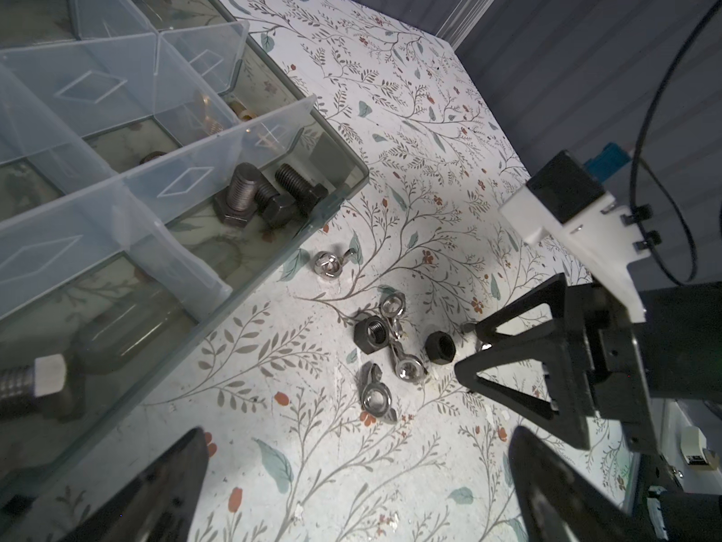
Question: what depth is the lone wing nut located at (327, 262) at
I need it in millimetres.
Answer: 229 mm.

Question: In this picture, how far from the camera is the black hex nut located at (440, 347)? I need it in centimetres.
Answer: 26.6 cm.

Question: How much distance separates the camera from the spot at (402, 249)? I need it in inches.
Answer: 11.7 in.

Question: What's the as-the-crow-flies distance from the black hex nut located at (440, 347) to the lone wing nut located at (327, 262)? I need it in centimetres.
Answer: 12.2 cm.

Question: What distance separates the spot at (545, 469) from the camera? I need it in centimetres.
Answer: 7.8 cm.

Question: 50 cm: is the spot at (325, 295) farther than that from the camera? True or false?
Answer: False.

